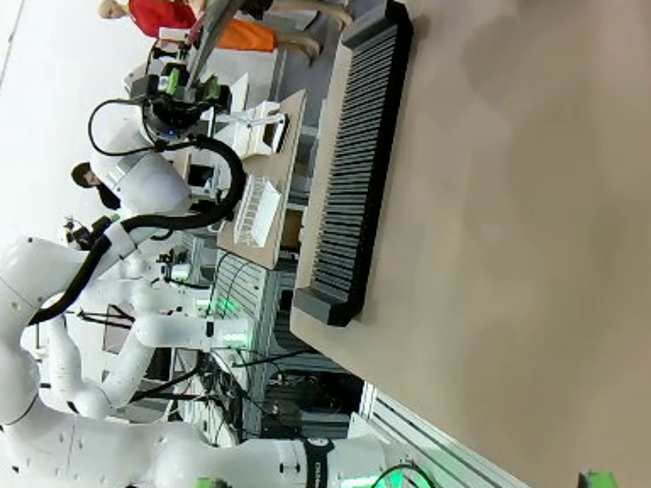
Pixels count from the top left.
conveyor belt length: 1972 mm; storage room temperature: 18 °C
Q: For this image, determine the depth of the point at [568, 155]. (Unit: centimeters) No need to be exact.
A: 50
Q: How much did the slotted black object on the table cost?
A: I can't tell from the photo.
Q: the depth at the point at [375, 55] (centimeters)? No need to be exact.
A: 91
Q: Camera-to-point at [500, 312] range (centimeters)? No need to be exact.
A: 56
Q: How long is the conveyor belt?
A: 1972 mm
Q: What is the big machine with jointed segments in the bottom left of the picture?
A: A robot arm
Q: the depth at the rack near [356, 170] (centimeters)? No need to be exact.
A: 91
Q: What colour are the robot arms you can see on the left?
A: White
